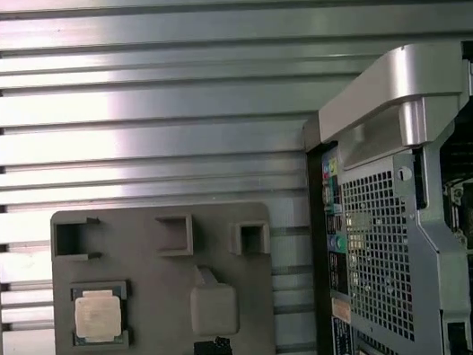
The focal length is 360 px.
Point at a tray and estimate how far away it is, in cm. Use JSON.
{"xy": [140, 235], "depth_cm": 35.6}
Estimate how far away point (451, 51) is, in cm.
19.8
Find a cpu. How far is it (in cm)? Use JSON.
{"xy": [99, 315], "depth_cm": 33.8}
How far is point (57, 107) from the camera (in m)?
0.365
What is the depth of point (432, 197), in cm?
21.2
